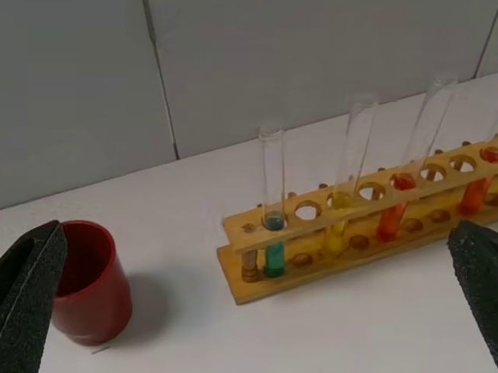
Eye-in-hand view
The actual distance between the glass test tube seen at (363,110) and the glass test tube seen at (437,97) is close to 6 cm.
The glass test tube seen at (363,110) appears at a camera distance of 34 cm.
